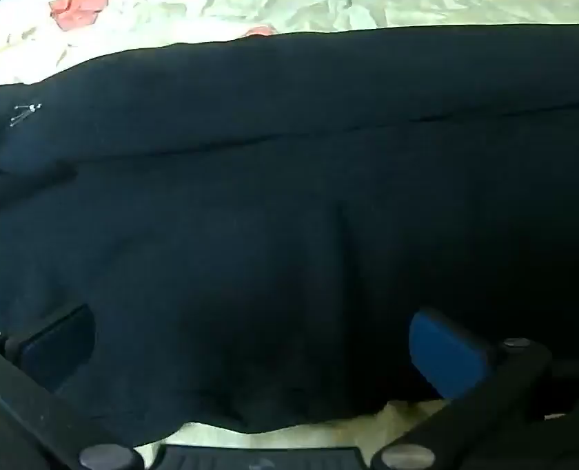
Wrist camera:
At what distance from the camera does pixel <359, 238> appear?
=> Roughly 22.6 cm
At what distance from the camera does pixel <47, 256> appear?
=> Roughly 22.7 cm
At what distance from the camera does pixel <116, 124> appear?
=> Roughly 30.2 cm
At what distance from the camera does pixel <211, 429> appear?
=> Roughly 17.1 cm
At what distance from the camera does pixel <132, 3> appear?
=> Roughly 55.1 cm
